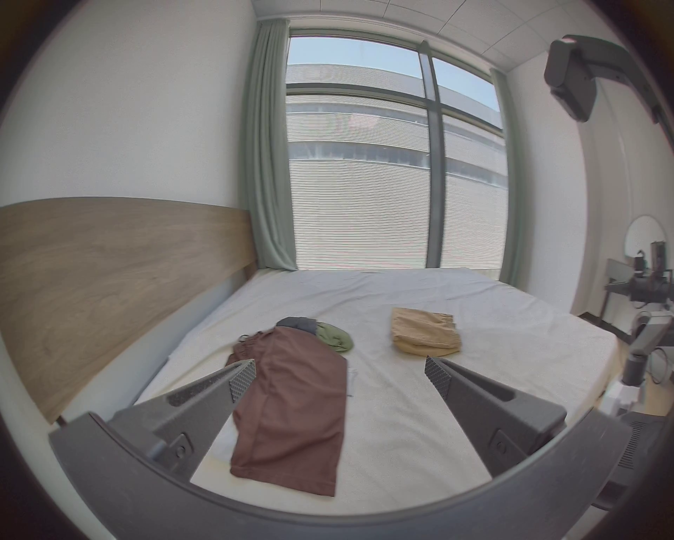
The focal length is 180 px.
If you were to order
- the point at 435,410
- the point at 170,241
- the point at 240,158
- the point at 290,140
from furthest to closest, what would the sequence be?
1. the point at 290,140
2. the point at 240,158
3. the point at 170,241
4. the point at 435,410

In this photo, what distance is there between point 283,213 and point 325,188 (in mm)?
418

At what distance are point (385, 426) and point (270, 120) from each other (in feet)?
5.84

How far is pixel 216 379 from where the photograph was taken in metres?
0.06

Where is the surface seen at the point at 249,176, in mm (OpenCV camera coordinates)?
(-651, -699, 1177)

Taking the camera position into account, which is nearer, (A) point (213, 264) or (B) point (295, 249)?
(A) point (213, 264)

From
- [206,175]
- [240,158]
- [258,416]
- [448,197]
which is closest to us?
[258,416]

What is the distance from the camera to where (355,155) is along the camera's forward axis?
4.627 feet

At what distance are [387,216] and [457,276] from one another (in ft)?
2.61

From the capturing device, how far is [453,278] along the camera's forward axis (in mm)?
1281

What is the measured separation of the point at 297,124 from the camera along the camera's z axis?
4.231 ft

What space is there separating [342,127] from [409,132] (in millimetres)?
651

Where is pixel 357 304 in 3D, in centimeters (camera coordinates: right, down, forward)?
(9.7, 16.0, 85.9)

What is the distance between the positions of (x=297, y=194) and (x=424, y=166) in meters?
1.23

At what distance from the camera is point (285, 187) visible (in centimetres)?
127.1

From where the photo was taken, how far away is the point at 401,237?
1620 mm

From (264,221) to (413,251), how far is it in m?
1.35

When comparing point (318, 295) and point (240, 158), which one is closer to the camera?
point (318, 295)

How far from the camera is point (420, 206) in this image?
1586 millimetres

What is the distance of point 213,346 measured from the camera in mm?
486

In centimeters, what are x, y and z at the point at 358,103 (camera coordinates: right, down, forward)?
(20.1, -155.1, 131.0)

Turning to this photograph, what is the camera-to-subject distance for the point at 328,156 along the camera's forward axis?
1.38 meters

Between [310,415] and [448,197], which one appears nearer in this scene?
[310,415]
